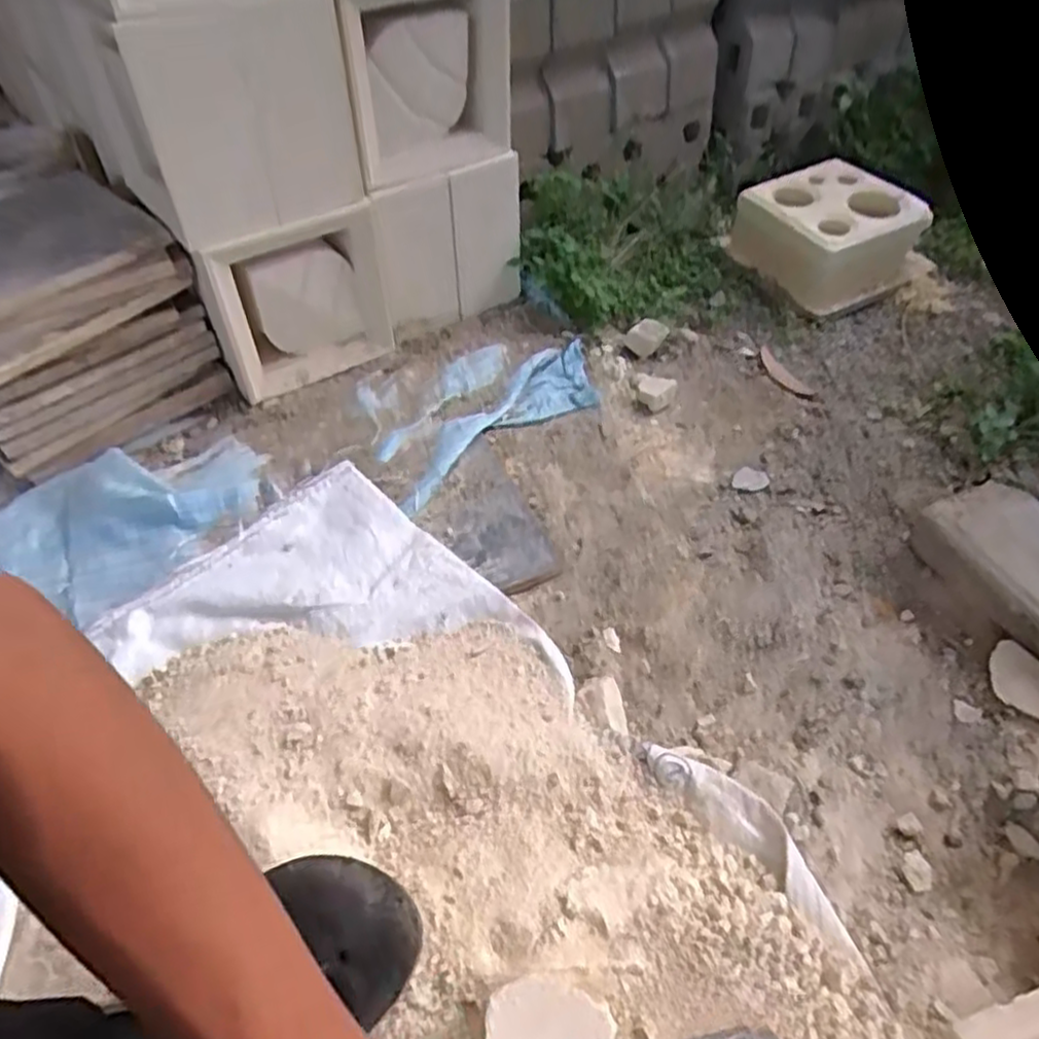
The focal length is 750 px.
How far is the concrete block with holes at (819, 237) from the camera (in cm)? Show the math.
Edge pixels: (737, 197), (907, 279)
Real size ~ 29.9 cm
Size in pixels = sqrt((907 - 737)**2 + (279 - 197)**2) = 189 px
Distance from the camera = focal length * real size / size in pixels = 750 * 29.9 / 189 = 118.7 cm
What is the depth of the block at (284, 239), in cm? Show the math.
Edge pixels: (211, 325), (380, 274)
Real size ~ 21.9 cm
Size in pixels = sqrt((380 - 211)**2 + (325 - 274)**2) = 177 px
Distance from the camera = focal length * real size / size in pixels = 750 * 21.9 / 177 = 92.8 cm
